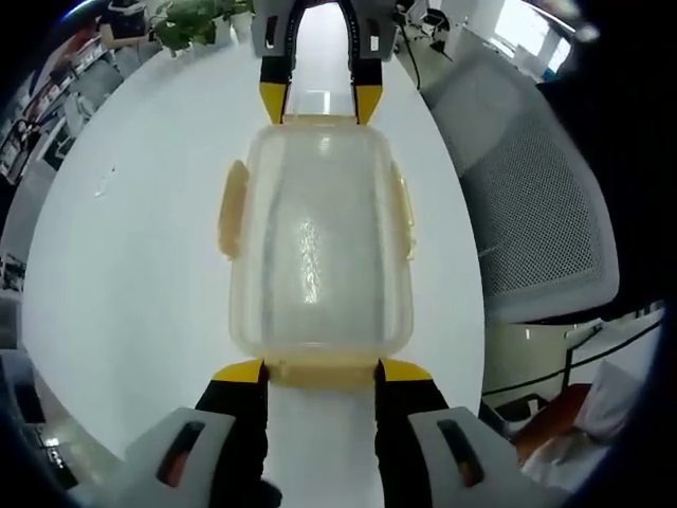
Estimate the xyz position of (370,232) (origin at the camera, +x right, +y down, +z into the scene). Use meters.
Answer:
(0.028, -0.017, 0.163)

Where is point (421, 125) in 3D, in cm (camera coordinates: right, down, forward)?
(14.0, -20.4, 28.8)

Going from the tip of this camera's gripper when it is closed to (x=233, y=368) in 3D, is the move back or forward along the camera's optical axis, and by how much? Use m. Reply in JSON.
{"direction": "back", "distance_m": 0.035}

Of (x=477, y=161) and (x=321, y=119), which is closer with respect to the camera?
(x=321, y=119)

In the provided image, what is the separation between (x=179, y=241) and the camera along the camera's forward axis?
0.704 ft

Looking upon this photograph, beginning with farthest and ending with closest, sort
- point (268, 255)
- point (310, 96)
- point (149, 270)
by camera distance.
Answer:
point (310, 96) > point (149, 270) > point (268, 255)

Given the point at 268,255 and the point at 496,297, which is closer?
the point at 268,255

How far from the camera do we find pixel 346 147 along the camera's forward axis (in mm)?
176

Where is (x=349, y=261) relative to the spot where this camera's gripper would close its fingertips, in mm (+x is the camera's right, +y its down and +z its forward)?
(15, -46, 32)

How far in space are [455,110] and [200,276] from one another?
18.27 inches

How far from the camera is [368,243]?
0.161 m

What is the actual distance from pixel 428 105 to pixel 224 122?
377 mm

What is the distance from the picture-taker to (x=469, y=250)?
223 mm

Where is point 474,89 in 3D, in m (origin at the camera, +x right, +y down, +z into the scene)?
(0.242, -0.282, 0.241)

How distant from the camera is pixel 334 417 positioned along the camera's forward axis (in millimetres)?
168

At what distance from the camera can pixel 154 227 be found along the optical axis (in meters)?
0.219

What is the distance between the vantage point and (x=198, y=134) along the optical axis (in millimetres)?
270

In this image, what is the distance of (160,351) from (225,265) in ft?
0.426

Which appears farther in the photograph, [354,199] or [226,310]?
[226,310]

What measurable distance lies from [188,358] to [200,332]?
3.3 cm

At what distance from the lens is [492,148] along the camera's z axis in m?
0.238

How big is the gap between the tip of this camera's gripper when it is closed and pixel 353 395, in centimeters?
9.4

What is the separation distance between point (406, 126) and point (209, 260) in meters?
0.321

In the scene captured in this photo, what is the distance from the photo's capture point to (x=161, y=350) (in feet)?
0.576

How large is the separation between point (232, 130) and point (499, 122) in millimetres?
398

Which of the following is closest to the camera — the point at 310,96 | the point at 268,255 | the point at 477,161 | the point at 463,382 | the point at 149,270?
the point at 268,255

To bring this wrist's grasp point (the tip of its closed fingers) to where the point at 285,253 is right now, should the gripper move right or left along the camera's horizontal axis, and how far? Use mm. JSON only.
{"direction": "left", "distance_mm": 30}
